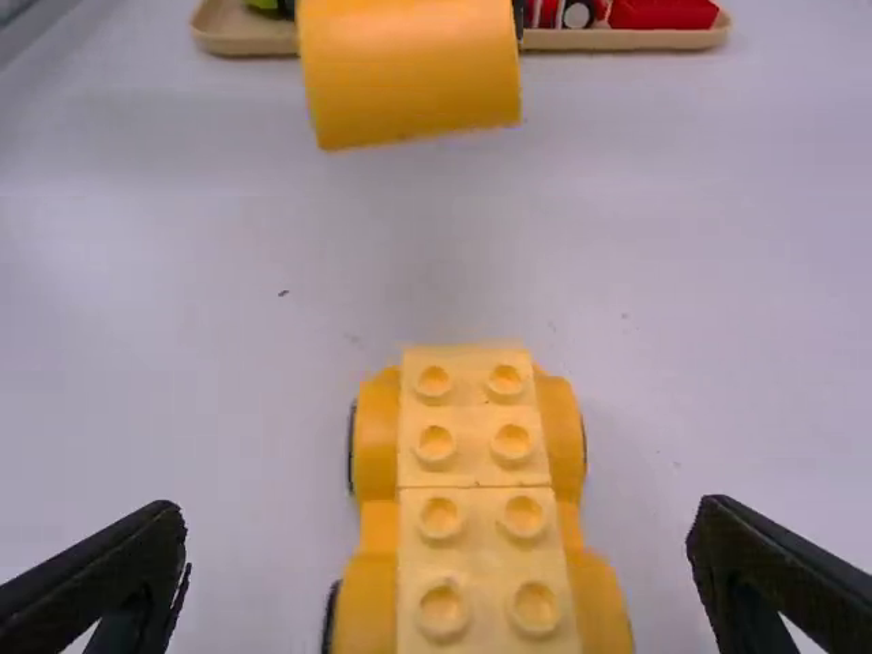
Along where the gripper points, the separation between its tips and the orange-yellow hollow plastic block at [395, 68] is 16 millimeters.
